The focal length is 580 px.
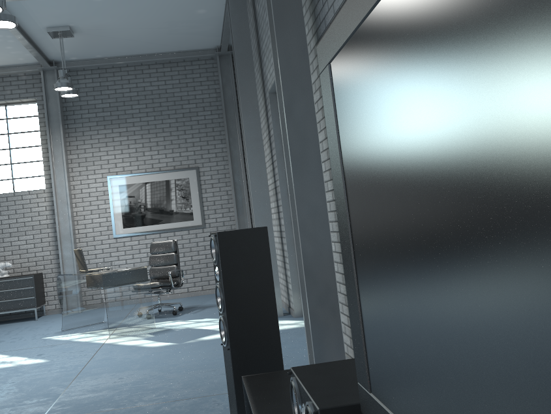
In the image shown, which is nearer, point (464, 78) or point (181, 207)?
point (464, 78)

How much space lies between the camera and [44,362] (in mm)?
5373

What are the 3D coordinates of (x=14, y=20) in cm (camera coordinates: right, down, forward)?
(-237, -169, 514)

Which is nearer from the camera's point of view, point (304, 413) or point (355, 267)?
point (355, 267)

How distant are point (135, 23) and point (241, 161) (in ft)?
8.96

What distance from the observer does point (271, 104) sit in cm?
638

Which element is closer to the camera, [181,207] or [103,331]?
[103,331]

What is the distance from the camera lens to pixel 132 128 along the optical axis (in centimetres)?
942

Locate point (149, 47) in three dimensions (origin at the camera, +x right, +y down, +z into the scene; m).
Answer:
(-1.98, -2.50, 8.97)

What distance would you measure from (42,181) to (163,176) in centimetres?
202

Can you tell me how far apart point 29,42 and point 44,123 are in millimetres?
1757

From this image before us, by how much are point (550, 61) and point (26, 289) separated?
361 inches

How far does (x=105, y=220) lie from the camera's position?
9306 millimetres

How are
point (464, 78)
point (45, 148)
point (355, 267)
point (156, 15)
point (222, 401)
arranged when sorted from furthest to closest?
point (45, 148) > point (156, 15) > point (222, 401) > point (355, 267) > point (464, 78)

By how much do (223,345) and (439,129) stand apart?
2.19m

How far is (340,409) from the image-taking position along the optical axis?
4.11ft

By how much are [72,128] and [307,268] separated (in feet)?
22.3

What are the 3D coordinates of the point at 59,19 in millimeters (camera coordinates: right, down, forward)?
(-2814, -2444, 7395)

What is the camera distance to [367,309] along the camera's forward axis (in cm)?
103

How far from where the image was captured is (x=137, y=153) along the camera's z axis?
371 inches

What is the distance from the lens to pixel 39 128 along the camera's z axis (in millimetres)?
9412

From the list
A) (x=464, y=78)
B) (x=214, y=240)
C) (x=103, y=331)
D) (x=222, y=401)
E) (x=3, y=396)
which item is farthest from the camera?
(x=103, y=331)

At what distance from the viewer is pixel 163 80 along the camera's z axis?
9.52 m
